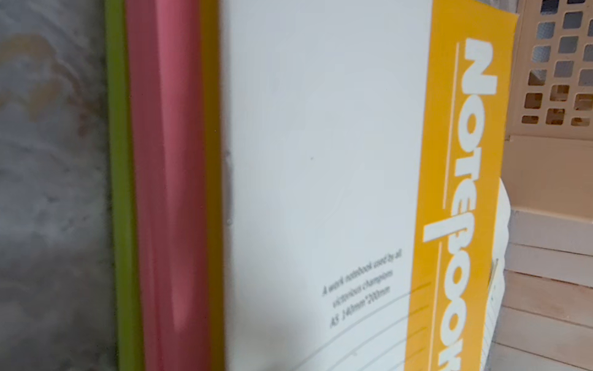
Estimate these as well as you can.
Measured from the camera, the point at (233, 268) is 2.9 in away.
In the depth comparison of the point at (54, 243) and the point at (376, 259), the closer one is the point at (54, 243).
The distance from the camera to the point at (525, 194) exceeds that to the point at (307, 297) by 12.3 in.
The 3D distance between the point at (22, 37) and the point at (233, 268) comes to 1.9 in.
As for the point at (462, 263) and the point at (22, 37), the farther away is the point at (462, 263).
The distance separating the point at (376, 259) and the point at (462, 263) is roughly 2.4 in.
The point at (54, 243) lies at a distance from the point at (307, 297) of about 2.1 in.
